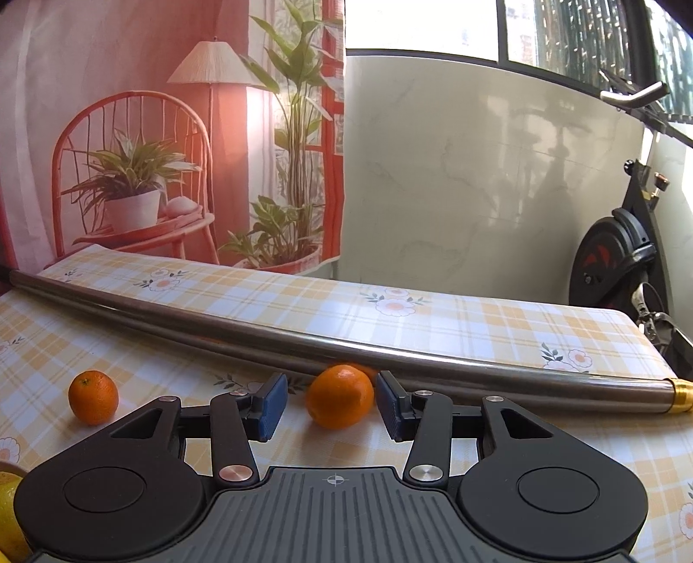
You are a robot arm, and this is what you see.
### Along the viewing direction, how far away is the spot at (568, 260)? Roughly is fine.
1.09 m.

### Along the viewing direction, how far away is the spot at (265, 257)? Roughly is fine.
0.97 m.

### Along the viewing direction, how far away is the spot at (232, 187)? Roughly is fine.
0.81 m.

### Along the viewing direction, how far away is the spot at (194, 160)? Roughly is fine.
0.69 m.

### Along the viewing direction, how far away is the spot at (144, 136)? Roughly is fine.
0.58 m.

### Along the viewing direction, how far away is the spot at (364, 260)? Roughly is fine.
1.32 m.

